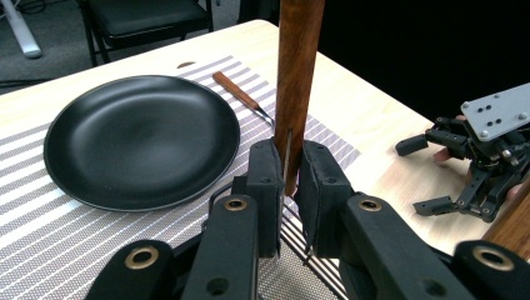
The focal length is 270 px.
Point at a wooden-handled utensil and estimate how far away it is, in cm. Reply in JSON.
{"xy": [298, 75], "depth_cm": 8.0}
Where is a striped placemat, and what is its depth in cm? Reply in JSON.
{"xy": [39, 244], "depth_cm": 24.6}
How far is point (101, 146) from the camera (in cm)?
31.4
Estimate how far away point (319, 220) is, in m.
0.080
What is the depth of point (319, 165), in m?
0.088
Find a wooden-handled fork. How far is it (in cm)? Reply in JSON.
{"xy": [243, 95], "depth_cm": 40.7}
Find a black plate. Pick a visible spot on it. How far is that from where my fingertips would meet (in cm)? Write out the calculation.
Where the fingertips would meet: at (288, 168), depth ≈ 11.4 cm
Black plate: at (141, 139), depth ≈ 33.0 cm
Forward = object depth - fingertip depth = 33.0 - 11.4 = 21.6 cm
Right of the fingertips ≈ -16.0 cm
Down from the fingertips ≈ -2.1 cm
Distance = √(forward² + right² + down²) = √(21.6² + (-16.0)² + (-2.1)²) = 27.0 cm
